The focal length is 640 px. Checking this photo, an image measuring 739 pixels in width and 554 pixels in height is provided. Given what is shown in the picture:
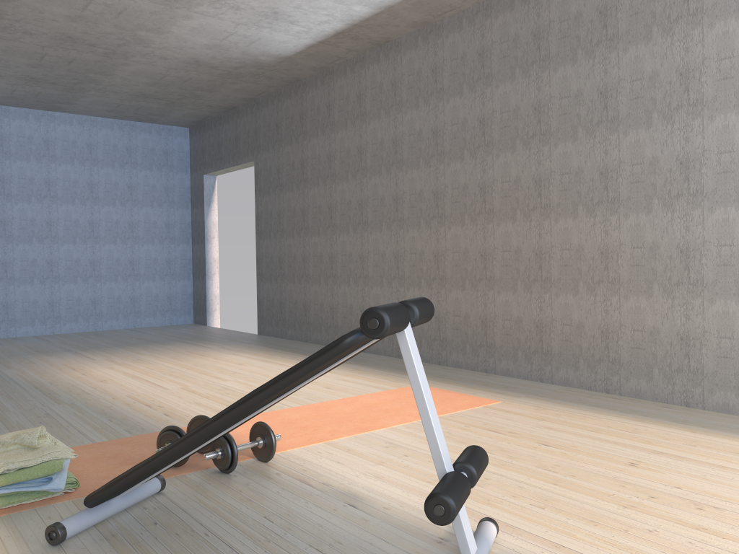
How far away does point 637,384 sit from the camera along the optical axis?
387 cm

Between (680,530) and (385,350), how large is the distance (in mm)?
3822

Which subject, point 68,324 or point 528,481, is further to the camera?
point 68,324

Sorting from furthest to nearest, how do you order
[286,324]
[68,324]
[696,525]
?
[68,324], [286,324], [696,525]

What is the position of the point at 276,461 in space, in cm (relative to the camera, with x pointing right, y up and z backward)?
(-40, -80, -277)

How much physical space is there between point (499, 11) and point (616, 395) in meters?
2.79

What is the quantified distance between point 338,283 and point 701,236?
3493 millimetres

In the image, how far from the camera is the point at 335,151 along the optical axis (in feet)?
20.5

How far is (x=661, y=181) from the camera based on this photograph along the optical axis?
146 inches

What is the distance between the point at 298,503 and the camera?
2289 millimetres

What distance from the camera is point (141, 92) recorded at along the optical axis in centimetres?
712

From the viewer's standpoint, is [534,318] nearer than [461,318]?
Yes

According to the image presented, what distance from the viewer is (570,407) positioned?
368 centimetres

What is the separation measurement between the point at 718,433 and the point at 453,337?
224 cm

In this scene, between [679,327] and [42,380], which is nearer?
[679,327]

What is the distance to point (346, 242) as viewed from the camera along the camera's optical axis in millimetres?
6159

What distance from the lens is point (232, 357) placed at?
581 cm

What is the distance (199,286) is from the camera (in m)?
8.90

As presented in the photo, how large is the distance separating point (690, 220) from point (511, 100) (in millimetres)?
1558

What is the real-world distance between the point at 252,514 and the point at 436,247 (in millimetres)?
3316

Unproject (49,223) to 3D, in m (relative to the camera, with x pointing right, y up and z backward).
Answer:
(-3.96, 0.67, -7.92)

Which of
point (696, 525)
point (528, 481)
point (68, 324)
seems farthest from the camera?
point (68, 324)

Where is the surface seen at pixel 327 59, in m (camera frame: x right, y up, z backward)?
(-0.40, 2.06, -6.05)
